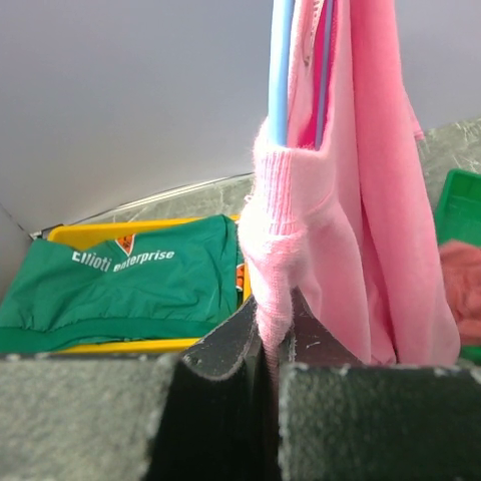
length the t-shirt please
Roughly 35.1 cm
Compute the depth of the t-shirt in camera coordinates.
Roughly 66.0 cm
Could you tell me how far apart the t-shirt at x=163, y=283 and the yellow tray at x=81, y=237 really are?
Roughly 20.0 cm
